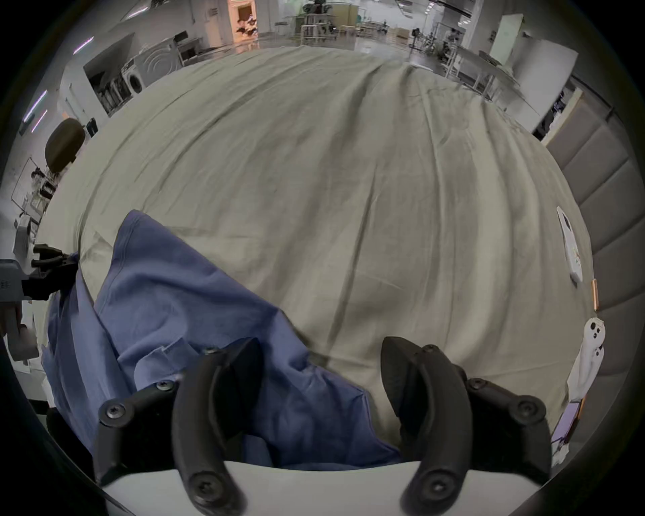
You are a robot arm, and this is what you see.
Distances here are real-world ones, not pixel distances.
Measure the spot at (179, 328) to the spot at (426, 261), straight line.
16.8 cm
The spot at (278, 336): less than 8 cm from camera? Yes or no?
no
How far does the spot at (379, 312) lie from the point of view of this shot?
About 10.2 cm from the camera.
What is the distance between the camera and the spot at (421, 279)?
I'd say 10.9 cm.
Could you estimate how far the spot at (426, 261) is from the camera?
It's 11.3 cm away.
